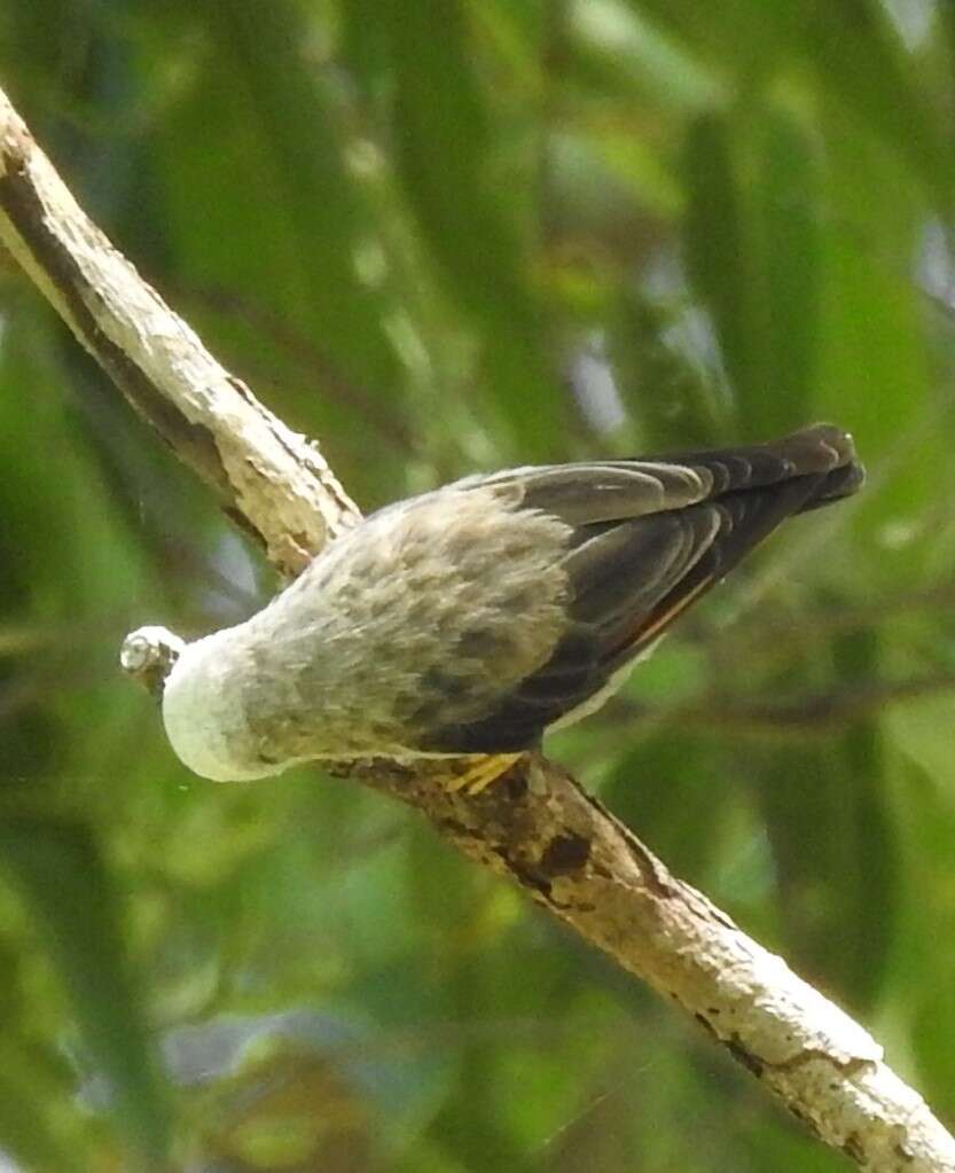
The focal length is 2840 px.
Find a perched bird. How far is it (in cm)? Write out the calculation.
Pixel: (480, 612)
Edges: (169, 735), (855, 460)
Apparent span = √((855 − 169)² + (735 − 460)²) = 739 px
Real span ≈ 10.5 cm
Distance from the camera = focal length × real span ÷ apparent span = 2840 × 10.5 ÷ 739 = 40.4 cm
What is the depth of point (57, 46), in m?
0.504
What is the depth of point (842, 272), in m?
0.558
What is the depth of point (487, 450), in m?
0.549
